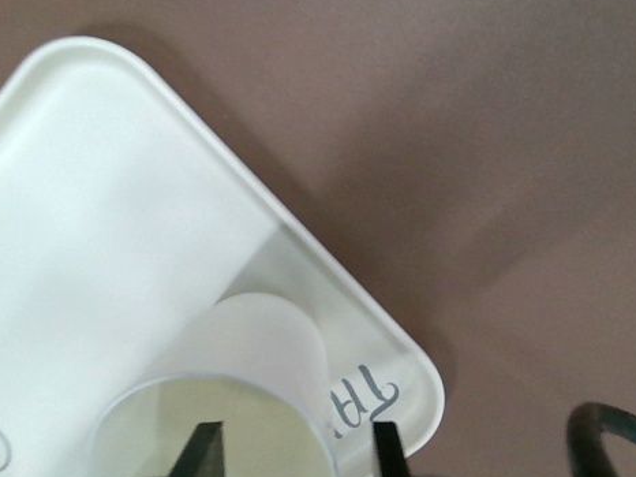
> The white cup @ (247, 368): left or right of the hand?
left
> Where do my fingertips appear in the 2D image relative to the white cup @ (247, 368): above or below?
below
